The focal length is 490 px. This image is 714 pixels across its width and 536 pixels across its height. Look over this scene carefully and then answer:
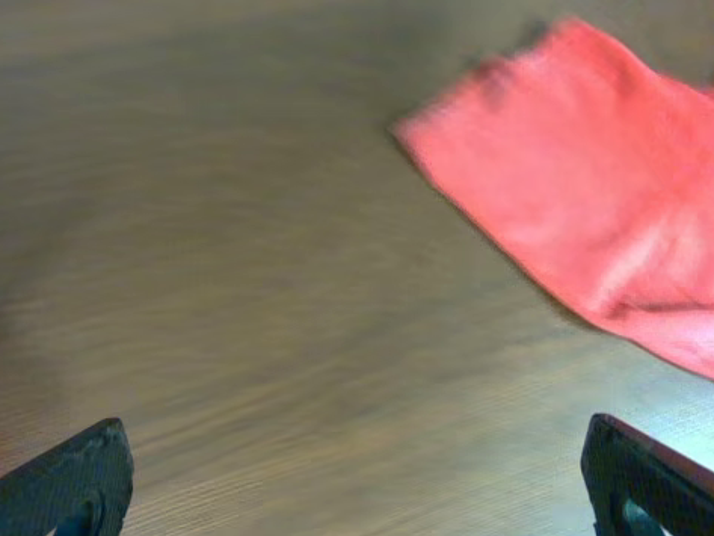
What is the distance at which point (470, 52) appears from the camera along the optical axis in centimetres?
35.0

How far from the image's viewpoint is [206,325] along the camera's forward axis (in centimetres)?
28.2

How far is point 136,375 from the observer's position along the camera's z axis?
271 mm

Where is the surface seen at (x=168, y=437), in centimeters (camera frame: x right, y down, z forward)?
(-10.3, 9.2, 26.5)

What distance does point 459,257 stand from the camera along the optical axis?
1.019 feet

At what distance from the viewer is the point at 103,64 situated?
0.315m

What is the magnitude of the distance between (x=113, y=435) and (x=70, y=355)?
0.701ft

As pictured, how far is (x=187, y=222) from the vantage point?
0.972 ft

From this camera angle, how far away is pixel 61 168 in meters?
0.295

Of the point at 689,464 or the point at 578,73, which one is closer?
the point at 689,464

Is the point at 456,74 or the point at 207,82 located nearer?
the point at 207,82

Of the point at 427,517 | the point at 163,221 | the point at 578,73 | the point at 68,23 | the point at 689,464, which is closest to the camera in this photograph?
the point at 689,464

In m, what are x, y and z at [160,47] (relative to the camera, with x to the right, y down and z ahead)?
(-0.130, -0.146, 0.323)

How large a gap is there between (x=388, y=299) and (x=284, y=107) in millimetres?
143

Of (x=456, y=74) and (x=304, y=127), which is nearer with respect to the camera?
(x=304, y=127)

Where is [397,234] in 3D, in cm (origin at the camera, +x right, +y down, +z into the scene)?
(2.6, -2.1, 31.0)

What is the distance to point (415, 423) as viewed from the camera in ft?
0.926

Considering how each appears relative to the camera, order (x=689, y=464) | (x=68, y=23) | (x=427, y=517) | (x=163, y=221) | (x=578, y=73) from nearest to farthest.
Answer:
1. (x=689, y=464)
2. (x=427, y=517)
3. (x=163, y=221)
4. (x=68, y=23)
5. (x=578, y=73)

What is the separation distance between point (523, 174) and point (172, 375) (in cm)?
25.4

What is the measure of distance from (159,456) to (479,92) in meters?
0.306

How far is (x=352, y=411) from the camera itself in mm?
280

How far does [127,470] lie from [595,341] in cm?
28.8

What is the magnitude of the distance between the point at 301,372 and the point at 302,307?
0.038m
